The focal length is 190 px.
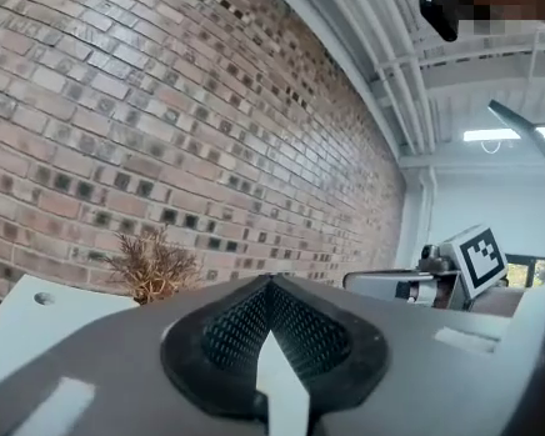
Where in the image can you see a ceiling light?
[501, 135]

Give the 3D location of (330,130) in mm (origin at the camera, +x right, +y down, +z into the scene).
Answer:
(379, -553, 1097)

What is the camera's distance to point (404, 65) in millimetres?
1096

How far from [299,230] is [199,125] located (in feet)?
2.30

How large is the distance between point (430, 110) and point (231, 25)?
2.40 meters

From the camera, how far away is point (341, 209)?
4.290 ft

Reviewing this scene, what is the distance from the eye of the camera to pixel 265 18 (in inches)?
24.80

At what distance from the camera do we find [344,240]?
140.1cm

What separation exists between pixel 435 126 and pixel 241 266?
2908mm

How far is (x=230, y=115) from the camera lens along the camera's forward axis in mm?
633

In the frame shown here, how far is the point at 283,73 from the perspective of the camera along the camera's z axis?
76.4 centimetres

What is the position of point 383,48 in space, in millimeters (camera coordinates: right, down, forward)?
(839, -1212, 933)

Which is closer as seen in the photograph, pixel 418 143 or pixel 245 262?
pixel 245 262

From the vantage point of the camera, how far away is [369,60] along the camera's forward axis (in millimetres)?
1402

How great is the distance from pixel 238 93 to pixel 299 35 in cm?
67.5

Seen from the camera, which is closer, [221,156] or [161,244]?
[161,244]

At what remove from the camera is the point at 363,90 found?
1401 mm

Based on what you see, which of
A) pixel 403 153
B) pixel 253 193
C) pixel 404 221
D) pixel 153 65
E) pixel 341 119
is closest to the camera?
pixel 153 65
